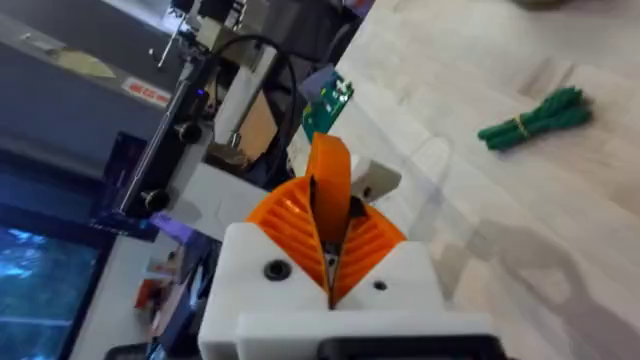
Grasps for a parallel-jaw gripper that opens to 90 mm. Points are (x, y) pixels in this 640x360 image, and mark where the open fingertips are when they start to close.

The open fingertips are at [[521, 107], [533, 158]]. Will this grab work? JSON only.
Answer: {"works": true}

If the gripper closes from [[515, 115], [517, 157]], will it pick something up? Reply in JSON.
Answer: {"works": true}

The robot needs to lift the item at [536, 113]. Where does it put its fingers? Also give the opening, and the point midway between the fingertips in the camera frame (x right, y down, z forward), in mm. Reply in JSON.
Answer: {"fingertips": [[528, 107], [541, 149]], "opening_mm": 54, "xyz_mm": [202, -45, 352]}

